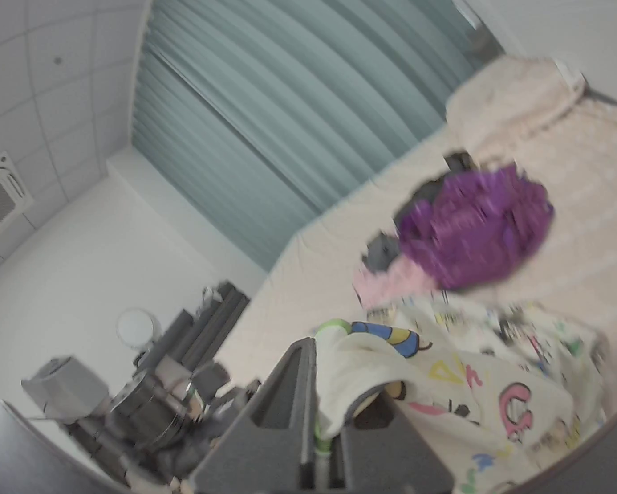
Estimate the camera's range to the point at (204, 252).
2924 millimetres or so.
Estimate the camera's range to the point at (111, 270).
2472 millimetres or so.
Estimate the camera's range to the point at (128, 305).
2482 millimetres or so.
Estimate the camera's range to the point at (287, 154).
1852 millimetres or so.
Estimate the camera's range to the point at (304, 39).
1153 millimetres or so.
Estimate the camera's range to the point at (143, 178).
2698 millimetres or so.
